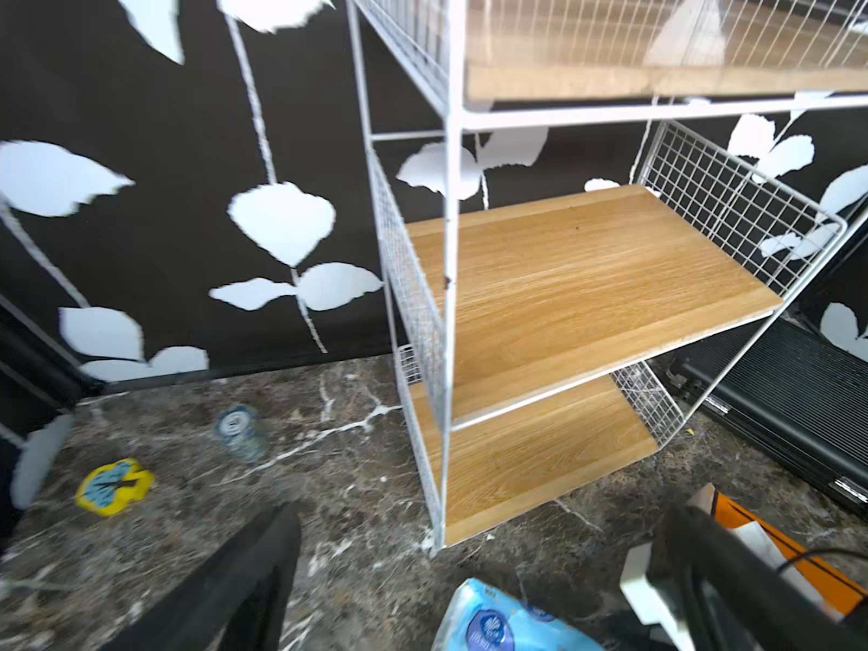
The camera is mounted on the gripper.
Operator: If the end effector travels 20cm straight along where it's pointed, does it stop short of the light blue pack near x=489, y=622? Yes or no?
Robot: no
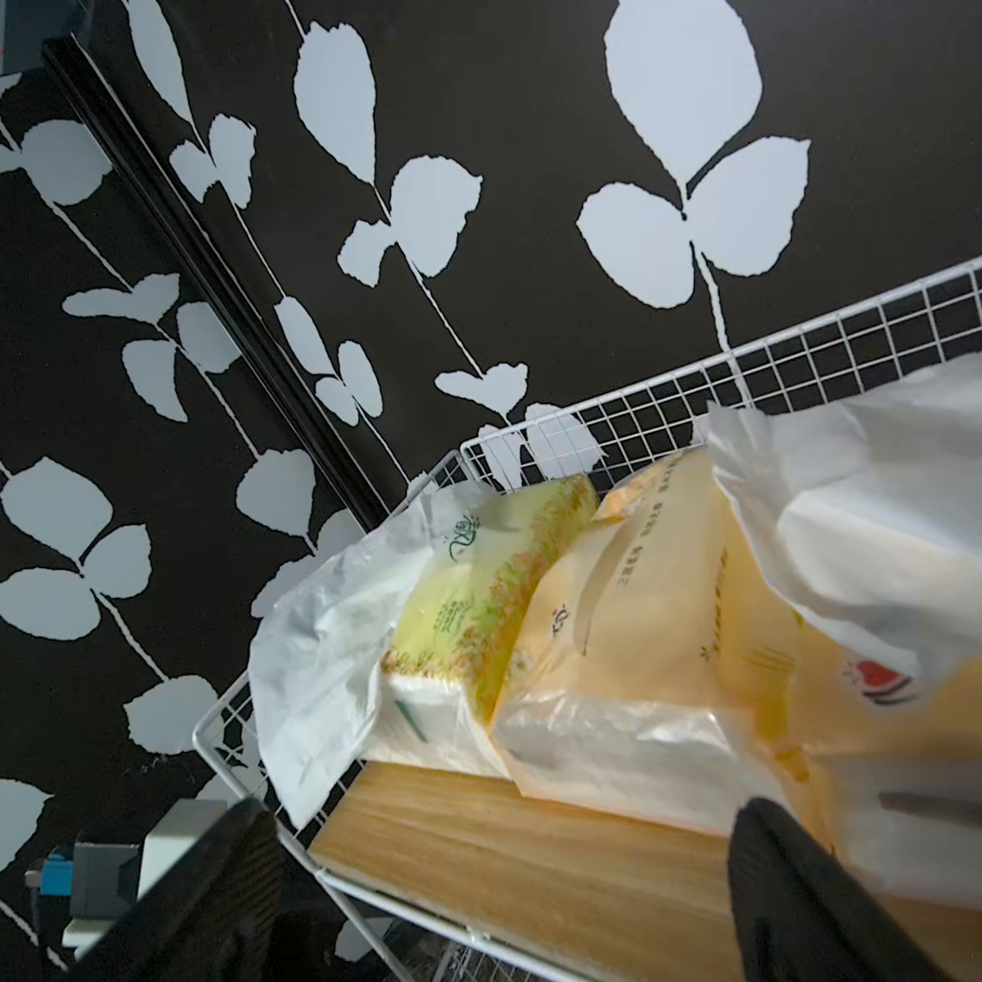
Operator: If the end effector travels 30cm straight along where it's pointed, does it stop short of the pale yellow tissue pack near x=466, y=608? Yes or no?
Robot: no
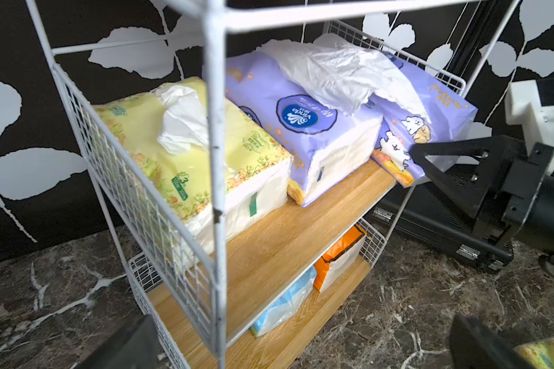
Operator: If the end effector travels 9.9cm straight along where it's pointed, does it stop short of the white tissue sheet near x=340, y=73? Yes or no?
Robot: yes
